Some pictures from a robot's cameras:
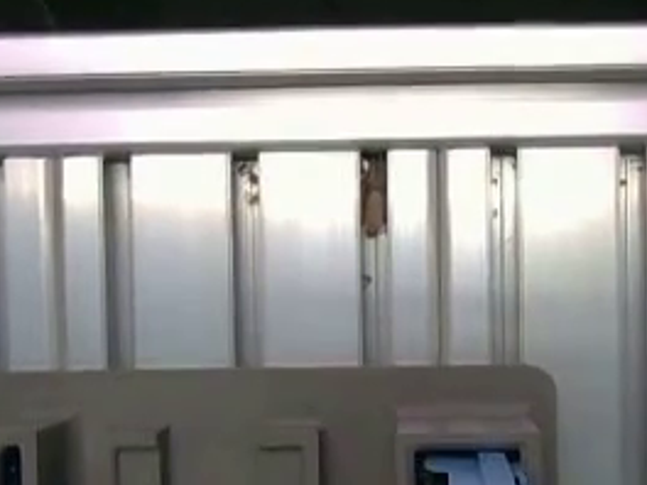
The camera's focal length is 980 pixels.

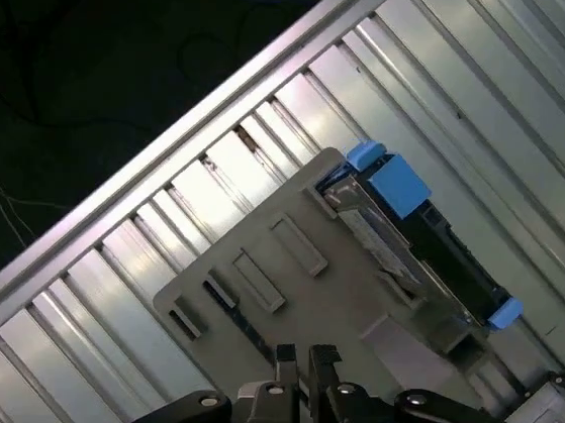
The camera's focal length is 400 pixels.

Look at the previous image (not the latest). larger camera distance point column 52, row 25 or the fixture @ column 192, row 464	Point column 52, row 25
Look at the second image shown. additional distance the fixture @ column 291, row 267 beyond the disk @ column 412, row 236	0.142 m
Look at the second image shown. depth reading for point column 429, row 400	0.107 m
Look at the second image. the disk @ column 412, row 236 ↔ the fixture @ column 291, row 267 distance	0.157 m
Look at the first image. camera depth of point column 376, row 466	0.288 m
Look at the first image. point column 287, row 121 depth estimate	0.306 m
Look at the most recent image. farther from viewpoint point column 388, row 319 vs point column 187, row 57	Point column 187, row 57
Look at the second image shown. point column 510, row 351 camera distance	0.352 m
